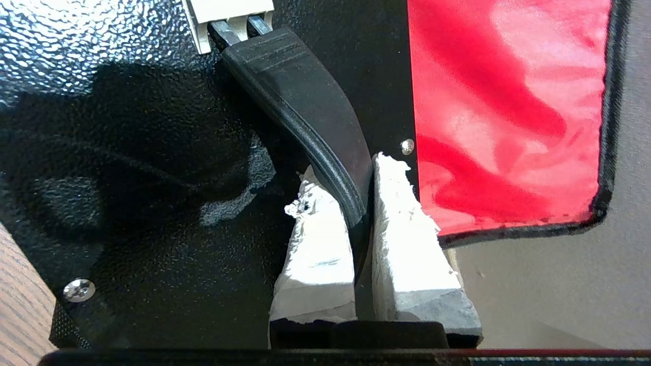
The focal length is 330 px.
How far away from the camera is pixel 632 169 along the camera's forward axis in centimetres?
25.2

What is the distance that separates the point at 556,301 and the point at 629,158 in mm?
195

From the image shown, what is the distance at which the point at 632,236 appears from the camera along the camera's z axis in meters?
0.274

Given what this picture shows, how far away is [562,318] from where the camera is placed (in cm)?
37.1

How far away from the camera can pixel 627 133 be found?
0.244m

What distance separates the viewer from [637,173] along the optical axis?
252 mm

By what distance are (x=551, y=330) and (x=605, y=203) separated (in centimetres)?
19.9

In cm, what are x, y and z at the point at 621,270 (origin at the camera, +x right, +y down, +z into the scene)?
(26.6, 7.7, 29.4)

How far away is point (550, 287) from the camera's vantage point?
367mm

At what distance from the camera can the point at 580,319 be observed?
1.158 ft

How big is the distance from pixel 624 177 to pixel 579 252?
0.308 ft

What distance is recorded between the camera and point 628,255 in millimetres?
283

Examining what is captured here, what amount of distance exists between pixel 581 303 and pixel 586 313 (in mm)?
13

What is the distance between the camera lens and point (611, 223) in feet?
0.926

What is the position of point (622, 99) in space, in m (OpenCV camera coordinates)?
(0.216, -0.063, 0.238)

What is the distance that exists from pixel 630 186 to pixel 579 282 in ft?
0.412

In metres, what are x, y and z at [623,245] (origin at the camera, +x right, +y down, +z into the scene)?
(0.259, 0.052, 0.283)
